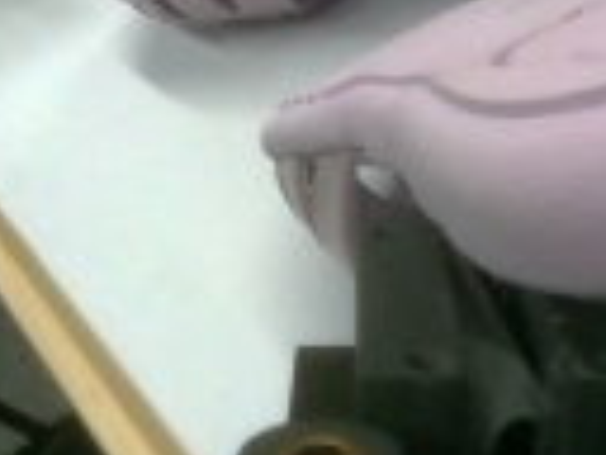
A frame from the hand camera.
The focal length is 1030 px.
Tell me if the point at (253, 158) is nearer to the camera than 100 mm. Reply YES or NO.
NO
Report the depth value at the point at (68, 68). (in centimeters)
34.5 cm
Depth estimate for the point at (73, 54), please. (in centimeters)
35.1 cm
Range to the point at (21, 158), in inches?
12.5 in
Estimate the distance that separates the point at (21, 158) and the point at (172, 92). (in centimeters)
5.2 cm
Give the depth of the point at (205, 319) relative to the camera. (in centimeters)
23.4 cm
